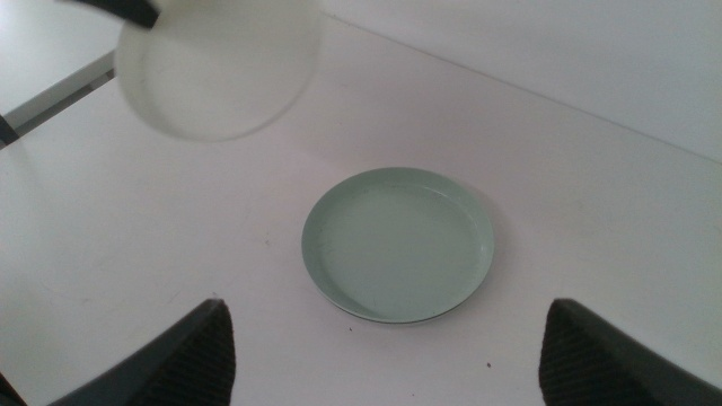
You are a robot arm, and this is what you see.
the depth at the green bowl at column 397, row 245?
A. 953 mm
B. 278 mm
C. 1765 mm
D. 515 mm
D. 515 mm
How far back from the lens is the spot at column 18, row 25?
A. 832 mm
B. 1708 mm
A. 832 mm
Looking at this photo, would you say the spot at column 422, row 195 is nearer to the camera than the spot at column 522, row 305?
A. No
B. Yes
A. No
